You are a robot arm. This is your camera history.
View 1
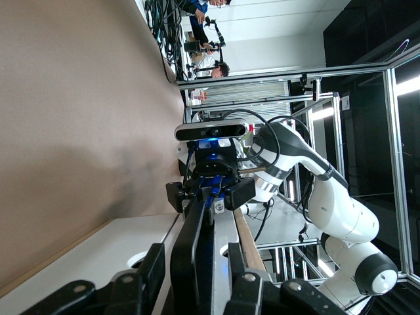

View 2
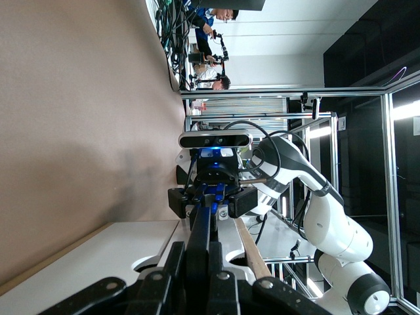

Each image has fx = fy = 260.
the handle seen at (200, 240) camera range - 0.15 meters
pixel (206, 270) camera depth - 0.13 meters
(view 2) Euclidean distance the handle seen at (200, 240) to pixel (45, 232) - 0.19 meters
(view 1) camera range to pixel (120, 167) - 0.48 meters
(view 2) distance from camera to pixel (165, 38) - 0.91 meters
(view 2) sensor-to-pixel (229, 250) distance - 0.22 meters
